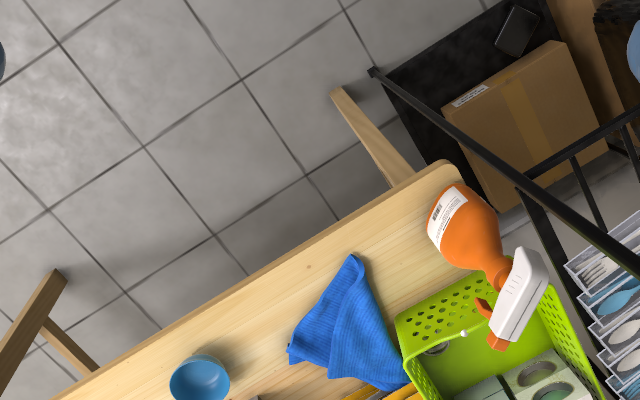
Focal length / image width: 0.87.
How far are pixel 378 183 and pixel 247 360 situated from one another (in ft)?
2.722

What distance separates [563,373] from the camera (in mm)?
772

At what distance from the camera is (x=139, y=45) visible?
131.0 centimetres

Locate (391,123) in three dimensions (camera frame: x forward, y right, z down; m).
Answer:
(1.457, 0.187, -0.200)

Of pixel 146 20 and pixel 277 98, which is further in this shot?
pixel 277 98

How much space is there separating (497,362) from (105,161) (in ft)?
3.423

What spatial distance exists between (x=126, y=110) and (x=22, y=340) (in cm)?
57.5

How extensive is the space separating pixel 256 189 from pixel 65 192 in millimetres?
483

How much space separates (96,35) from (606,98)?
1225mm

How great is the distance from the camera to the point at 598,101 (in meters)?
1.404

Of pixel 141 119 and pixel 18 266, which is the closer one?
pixel 141 119

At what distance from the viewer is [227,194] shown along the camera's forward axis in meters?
1.473

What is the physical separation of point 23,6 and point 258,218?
74.2 centimetres

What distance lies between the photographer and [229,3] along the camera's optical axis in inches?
51.18

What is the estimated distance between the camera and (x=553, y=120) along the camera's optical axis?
1.305 metres

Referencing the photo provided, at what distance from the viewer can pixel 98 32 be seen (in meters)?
1.288

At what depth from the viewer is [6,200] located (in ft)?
4.612

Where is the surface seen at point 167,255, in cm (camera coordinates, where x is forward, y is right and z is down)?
(151.6, -41.5, 15.1)

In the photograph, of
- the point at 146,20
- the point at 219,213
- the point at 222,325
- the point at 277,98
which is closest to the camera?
the point at 222,325

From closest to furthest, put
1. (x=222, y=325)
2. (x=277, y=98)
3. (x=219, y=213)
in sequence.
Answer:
(x=222, y=325) → (x=277, y=98) → (x=219, y=213)

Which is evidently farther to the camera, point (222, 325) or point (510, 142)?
point (510, 142)

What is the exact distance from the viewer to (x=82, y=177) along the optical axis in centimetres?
140.8

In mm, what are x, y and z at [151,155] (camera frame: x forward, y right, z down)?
(1409, -427, -113)
